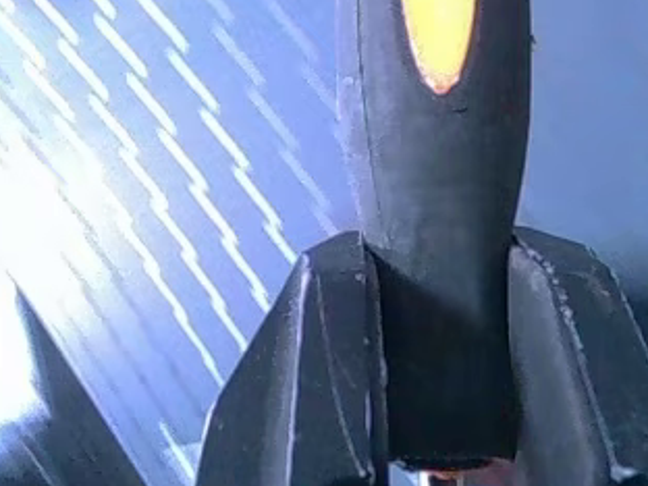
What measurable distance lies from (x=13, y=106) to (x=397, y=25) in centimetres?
33.1

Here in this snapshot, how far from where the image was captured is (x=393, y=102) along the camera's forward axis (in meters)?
0.09

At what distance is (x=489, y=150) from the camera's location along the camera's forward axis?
0.287 feet

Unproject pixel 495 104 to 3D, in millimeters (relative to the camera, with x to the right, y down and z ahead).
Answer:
(19, -15, 87)

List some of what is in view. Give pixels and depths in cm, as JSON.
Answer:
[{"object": "screwdriver", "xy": [433, 100], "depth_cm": 8.7}]

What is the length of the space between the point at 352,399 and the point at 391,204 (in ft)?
0.09

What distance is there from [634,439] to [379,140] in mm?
41

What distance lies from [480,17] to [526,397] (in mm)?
40

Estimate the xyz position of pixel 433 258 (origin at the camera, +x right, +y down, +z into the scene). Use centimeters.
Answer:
(1.2, 0.2, 8.9)

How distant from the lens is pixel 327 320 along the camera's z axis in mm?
78

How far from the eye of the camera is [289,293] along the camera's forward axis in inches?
3.31

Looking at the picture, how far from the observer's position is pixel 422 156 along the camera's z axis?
88 millimetres

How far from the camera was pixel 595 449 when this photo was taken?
0.07 meters

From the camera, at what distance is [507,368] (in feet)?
0.28

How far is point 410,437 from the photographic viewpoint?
88mm
